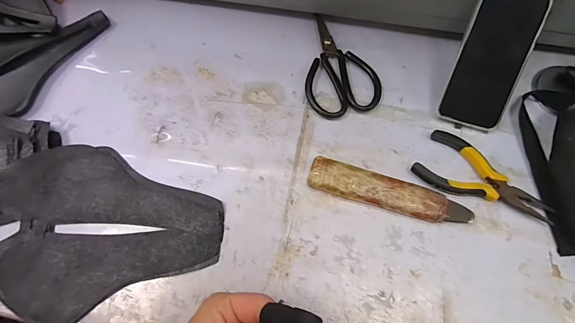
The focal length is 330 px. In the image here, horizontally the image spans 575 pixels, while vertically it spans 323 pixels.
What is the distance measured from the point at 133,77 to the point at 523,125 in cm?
52.9

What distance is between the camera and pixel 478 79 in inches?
15.84

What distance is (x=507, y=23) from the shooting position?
385 mm

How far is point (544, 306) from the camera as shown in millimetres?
344

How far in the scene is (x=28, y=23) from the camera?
0.491 m

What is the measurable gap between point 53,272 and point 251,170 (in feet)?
0.812

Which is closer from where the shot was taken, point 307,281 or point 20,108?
point 307,281

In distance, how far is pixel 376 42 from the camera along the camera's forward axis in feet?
1.563

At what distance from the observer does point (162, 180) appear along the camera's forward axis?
1.354ft

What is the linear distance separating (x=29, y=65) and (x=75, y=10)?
0.120 meters

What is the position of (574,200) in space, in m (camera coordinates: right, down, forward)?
(0.317, 0.043, 0.362)

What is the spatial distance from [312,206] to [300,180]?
3.6cm

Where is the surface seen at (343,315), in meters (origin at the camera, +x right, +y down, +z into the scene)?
(0.060, 0.165, 0.349)

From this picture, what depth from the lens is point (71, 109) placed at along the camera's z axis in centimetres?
45.3

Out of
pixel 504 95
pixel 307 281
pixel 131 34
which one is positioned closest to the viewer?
pixel 307 281

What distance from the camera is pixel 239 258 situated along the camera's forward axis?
0.375 metres

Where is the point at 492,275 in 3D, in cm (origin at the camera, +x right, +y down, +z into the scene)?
(22.4, 12.5, 35.8)

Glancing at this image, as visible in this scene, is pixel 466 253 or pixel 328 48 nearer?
pixel 466 253

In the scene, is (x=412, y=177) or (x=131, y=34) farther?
(x=131, y=34)

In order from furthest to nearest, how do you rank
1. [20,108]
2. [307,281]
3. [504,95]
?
[20,108] → [504,95] → [307,281]

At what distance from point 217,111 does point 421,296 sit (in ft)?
1.095

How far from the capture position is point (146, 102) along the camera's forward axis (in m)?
0.453

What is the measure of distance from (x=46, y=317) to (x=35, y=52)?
36.0 centimetres
